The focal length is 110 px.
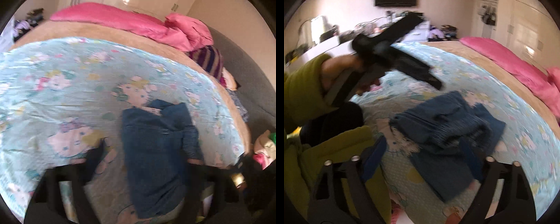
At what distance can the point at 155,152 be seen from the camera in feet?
0.513

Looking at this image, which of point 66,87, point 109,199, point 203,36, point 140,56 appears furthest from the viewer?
point 203,36

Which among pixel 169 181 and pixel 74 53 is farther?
pixel 74 53

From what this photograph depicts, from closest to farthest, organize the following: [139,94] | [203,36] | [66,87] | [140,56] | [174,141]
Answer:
[174,141], [66,87], [139,94], [140,56], [203,36]

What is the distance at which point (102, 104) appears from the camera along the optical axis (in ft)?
0.710

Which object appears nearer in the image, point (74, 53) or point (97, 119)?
point (97, 119)

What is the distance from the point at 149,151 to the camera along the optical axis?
0.513ft

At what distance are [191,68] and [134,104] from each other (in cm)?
52.4

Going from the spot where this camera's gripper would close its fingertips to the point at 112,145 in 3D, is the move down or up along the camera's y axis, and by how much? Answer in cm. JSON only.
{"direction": "down", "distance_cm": 2.2}

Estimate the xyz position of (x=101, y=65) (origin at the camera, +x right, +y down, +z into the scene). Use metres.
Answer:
(-0.108, -0.147, 0.285)

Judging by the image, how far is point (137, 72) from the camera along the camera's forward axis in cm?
31.9

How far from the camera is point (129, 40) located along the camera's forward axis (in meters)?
0.478

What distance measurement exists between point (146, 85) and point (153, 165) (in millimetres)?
220

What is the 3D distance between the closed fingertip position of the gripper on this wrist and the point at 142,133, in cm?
4.1

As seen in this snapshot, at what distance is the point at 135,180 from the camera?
134mm

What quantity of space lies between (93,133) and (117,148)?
0.051 m

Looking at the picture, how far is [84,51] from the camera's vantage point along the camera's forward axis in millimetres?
296

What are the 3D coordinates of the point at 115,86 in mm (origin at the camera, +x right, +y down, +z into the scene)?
(-56, -68, 256)

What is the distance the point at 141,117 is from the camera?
18.4 cm

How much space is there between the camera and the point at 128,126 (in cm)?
17.7

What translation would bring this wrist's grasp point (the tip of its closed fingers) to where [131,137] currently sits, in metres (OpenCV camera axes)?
(-0.009, 0.003, 0.036)

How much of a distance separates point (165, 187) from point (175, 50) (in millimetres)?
916

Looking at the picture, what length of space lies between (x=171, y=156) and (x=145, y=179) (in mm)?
56

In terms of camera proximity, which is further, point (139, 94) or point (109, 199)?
point (139, 94)

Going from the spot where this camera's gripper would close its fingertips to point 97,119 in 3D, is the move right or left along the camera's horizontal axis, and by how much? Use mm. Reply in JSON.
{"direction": "left", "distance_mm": 77}

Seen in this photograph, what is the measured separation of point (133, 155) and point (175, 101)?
0.741 ft

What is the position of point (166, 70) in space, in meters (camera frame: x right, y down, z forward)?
(0.123, -0.179, 0.402)
